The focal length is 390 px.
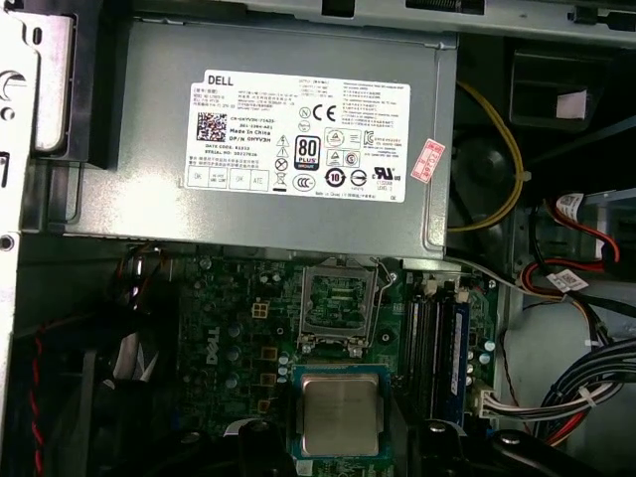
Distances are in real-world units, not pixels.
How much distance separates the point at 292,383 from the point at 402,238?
0.070 meters

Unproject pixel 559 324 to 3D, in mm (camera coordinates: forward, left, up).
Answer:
(297, -184, -62)

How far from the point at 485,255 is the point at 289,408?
20.9 centimetres

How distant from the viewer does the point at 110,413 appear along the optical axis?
0.163 meters

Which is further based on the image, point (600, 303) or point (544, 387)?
point (544, 387)

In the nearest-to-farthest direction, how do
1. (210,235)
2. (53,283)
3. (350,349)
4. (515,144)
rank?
(210,235), (53,283), (515,144), (350,349)

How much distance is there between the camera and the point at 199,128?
13.7cm

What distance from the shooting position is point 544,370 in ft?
0.968

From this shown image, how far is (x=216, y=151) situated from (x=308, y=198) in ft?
0.119

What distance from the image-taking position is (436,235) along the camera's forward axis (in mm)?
140

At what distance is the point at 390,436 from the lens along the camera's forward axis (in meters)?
0.137

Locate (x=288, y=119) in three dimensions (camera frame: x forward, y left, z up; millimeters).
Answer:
(138, 10, 43)

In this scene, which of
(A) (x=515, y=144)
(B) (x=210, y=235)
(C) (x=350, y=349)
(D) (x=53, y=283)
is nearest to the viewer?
(B) (x=210, y=235)

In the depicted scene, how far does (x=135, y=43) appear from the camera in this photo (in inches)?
5.36

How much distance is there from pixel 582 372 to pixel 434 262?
112 millimetres

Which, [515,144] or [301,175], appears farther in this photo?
[515,144]

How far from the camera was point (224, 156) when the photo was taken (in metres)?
0.137

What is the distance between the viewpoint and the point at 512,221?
291mm

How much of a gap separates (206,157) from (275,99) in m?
0.032

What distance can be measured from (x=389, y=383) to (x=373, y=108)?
100mm

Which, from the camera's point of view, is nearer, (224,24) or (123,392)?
(224,24)

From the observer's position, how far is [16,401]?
0.124m

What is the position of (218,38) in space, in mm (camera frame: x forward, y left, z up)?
(137, 35, 72)
